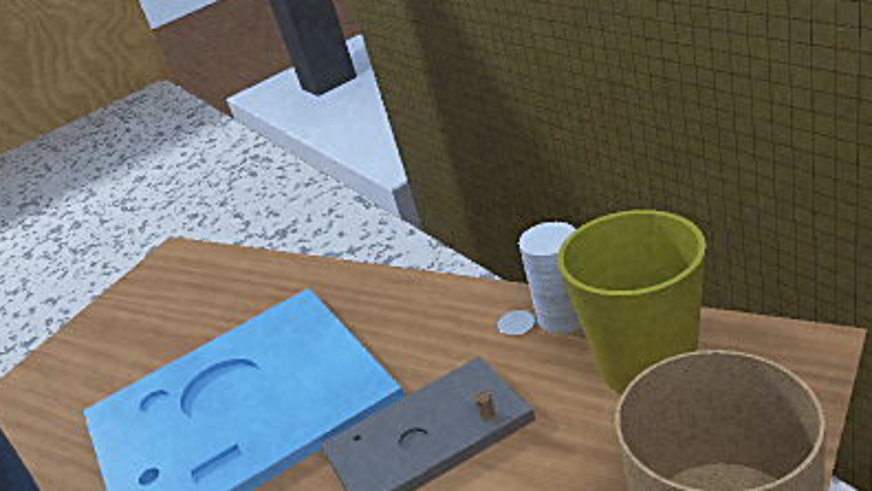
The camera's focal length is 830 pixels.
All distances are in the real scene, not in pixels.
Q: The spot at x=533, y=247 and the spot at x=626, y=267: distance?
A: 0.052 m
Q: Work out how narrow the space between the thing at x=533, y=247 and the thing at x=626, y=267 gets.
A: 0.019 m
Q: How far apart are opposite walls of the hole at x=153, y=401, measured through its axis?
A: 0.020 m
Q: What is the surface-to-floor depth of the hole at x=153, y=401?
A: 0.004 m
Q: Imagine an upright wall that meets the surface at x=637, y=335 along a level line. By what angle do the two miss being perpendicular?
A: 82°
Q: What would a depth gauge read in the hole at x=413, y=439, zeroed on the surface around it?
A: 0.003 m
